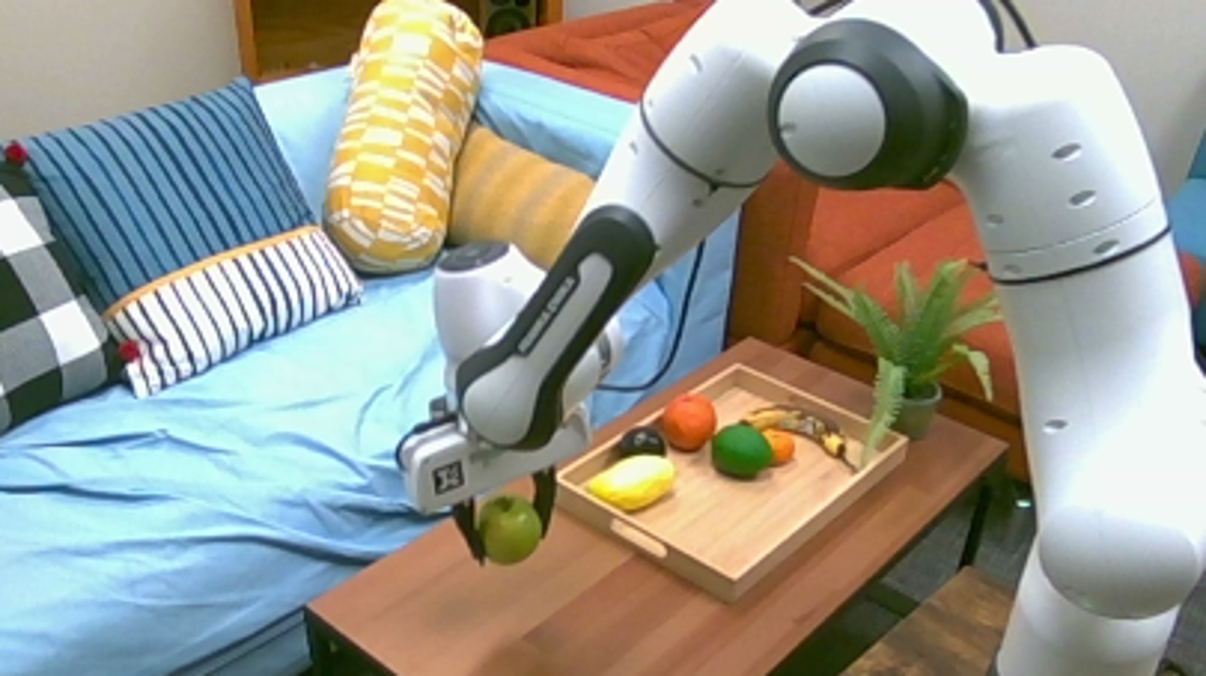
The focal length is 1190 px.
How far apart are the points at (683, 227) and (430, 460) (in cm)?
37.5
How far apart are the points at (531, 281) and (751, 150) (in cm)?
26.4
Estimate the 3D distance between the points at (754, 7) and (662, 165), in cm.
12.4
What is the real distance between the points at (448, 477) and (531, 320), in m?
0.27
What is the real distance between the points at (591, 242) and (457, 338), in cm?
22.5
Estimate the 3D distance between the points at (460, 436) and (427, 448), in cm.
3.5
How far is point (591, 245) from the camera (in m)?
0.90
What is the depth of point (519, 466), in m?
1.20
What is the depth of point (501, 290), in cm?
105.6
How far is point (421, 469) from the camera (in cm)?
114.6
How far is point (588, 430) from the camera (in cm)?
121.7
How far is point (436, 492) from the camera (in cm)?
116.9
